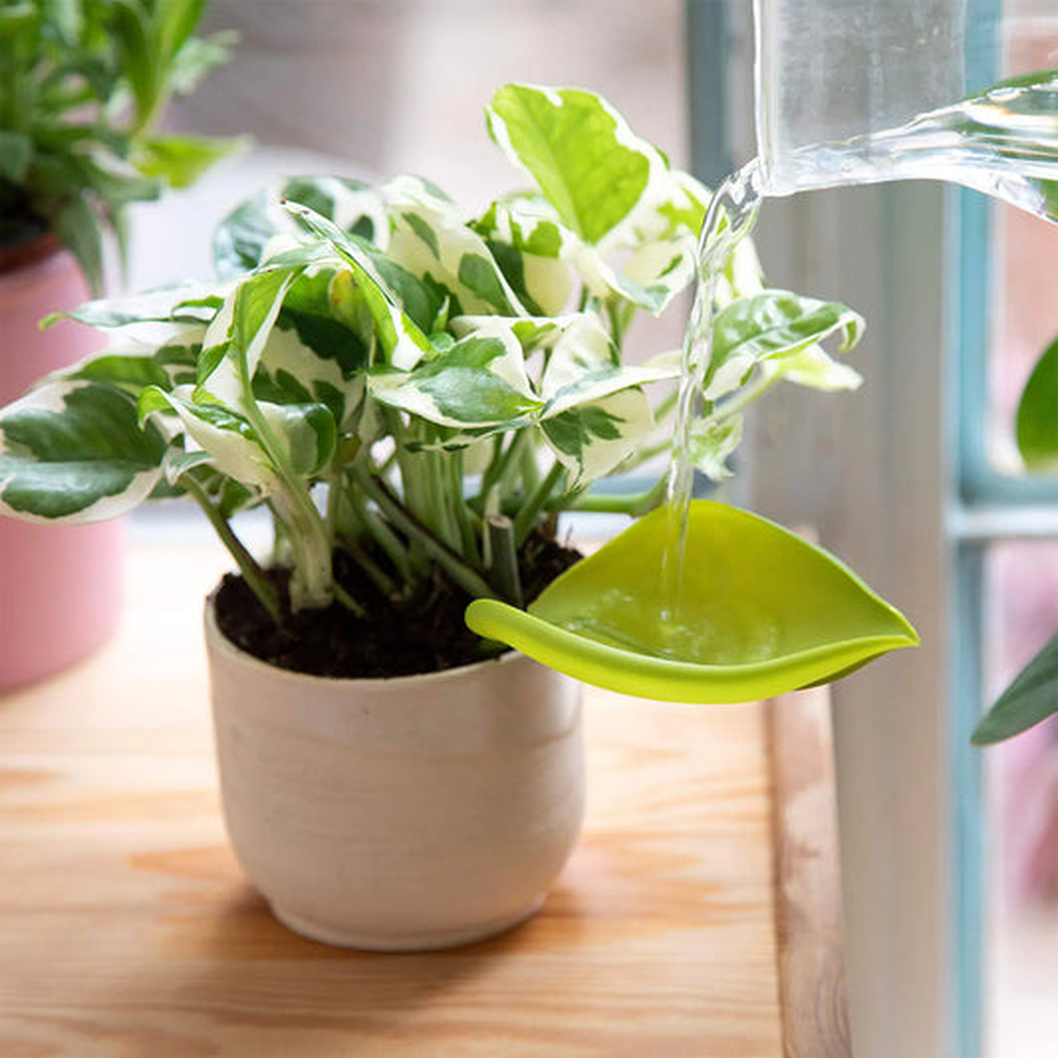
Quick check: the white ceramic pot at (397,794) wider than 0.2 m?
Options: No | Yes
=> No
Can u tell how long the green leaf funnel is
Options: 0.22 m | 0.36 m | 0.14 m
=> 0.14 m
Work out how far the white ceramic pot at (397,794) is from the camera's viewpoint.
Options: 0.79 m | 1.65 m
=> 0.79 m
